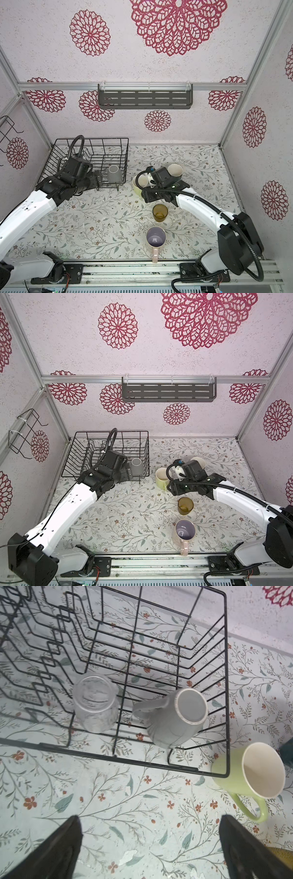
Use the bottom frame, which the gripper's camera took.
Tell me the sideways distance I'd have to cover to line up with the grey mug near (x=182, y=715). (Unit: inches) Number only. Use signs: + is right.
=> 1.6
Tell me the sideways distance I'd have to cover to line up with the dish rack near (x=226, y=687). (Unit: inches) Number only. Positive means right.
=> 4.9
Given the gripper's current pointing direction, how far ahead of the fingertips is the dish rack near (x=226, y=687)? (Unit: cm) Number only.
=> 20.4
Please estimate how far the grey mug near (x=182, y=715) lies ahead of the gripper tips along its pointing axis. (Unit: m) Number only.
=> 0.144
